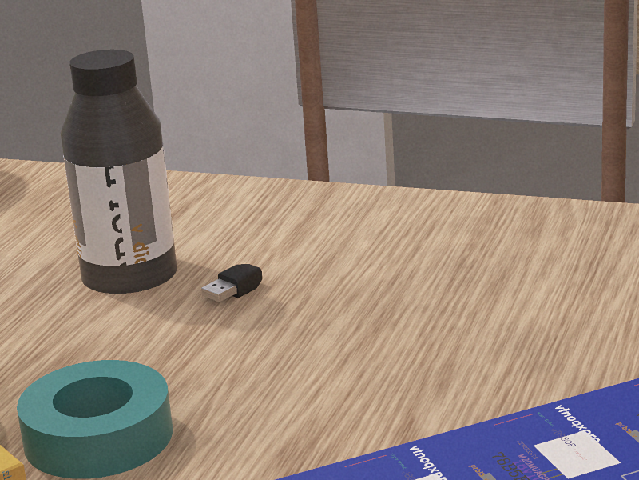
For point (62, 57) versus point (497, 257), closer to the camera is point (497, 257).
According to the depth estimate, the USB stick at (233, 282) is 28.3 inches from the camera.
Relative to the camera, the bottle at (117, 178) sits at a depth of 27.9 inches.
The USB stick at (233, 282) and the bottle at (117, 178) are 2.9 inches apart.
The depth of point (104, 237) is 28.4 inches.
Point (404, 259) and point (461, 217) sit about 2.3 inches from each other.
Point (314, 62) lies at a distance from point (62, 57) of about 95.5 inches.
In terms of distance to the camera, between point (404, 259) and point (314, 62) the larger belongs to point (314, 62).
